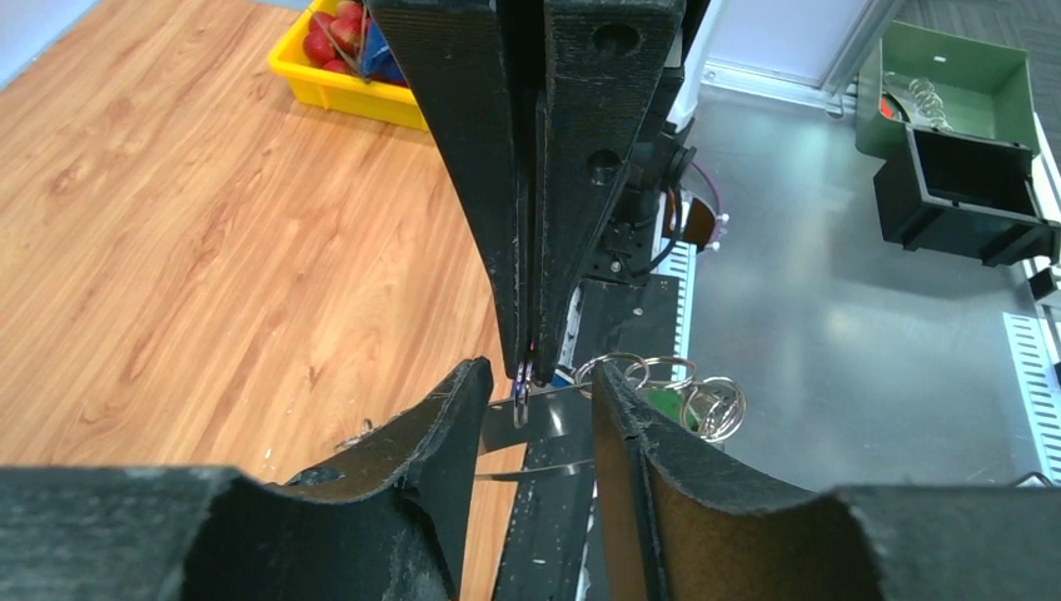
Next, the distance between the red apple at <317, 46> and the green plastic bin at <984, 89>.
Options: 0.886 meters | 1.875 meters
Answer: 0.886 meters
